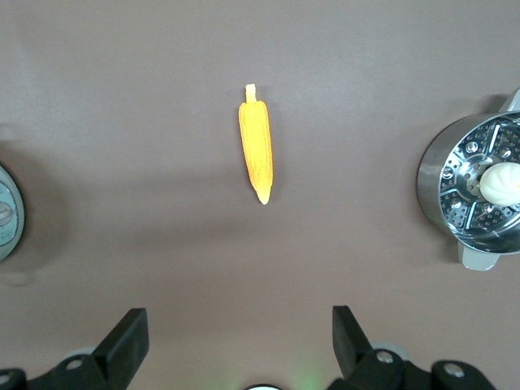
What three-part shift, in the hand's frame, reaches the corn at [253, 118]?
A. right by 0.0 in, up by 5.8 in and forward by 15.2 in
B. right by 0.0 in, down by 5.8 in and forward by 15.2 in

A

